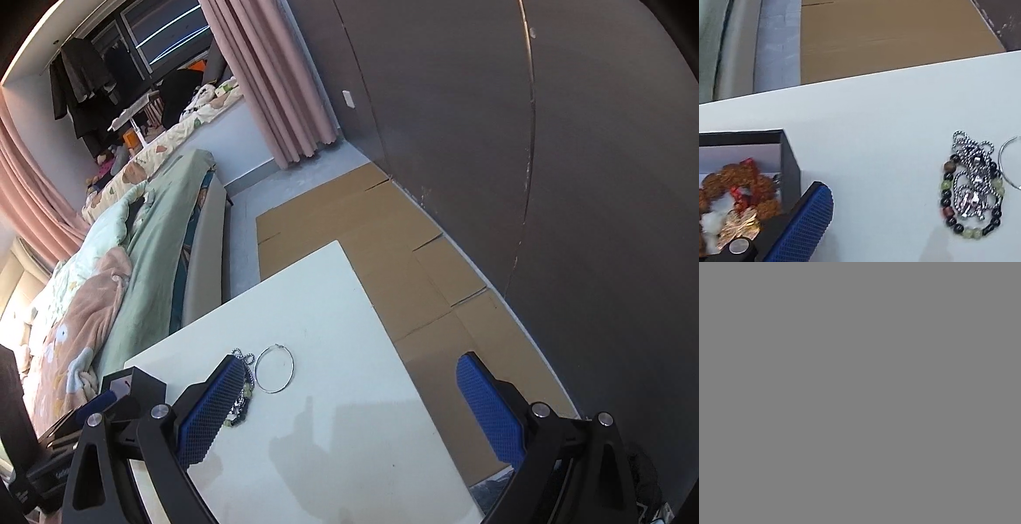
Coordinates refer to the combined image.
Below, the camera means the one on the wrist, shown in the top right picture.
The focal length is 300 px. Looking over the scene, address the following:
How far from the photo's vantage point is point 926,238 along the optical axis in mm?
203

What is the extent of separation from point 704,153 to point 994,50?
969 millimetres

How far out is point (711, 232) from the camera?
0.605 ft

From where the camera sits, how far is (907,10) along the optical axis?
3.406ft

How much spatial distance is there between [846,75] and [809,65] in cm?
12.5

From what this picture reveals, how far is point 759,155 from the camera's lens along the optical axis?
0.20 metres

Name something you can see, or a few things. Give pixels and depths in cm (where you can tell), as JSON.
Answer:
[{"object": "silver chain", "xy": [972, 192]}, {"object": "black box", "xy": [790, 162], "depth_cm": 19.5}]

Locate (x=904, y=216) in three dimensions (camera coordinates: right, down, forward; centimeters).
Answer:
(3.1, 6.4, 21.3)

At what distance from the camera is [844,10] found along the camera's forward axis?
3.414ft

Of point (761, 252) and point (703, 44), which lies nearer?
point (761, 252)

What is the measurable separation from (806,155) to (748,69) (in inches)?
21.07

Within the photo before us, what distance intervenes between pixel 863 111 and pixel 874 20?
0.83 metres

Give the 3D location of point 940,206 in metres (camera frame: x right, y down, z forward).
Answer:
(0.059, 0.058, 0.216)

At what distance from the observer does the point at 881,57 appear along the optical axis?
2.994ft

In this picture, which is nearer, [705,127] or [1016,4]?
[705,127]

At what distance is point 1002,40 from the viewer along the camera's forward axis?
0.93 meters

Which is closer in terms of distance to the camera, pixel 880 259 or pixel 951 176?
pixel 880 259

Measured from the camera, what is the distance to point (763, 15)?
103.6 cm
